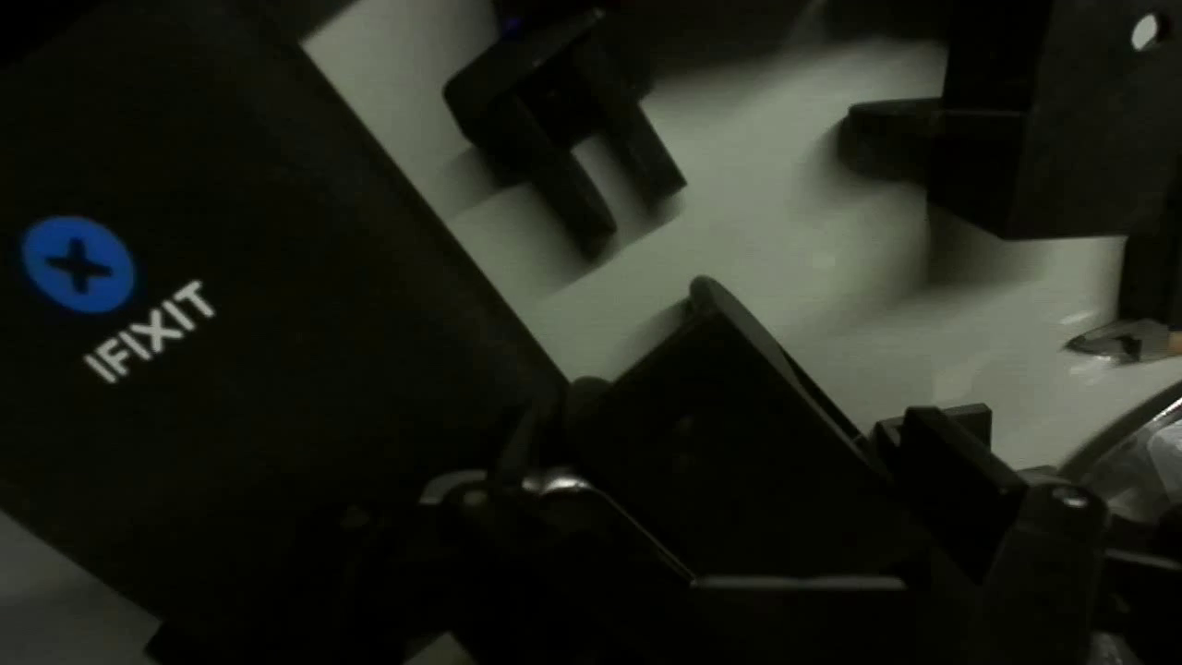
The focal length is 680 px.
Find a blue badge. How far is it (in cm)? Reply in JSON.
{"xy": [102, 244], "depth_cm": 14.4}
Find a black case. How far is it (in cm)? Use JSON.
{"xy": [276, 166], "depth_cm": 14.4}
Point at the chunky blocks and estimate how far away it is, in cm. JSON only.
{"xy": [1043, 175], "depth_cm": 13.6}
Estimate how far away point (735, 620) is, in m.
0.082
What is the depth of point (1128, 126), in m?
0.132
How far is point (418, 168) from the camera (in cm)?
17.1
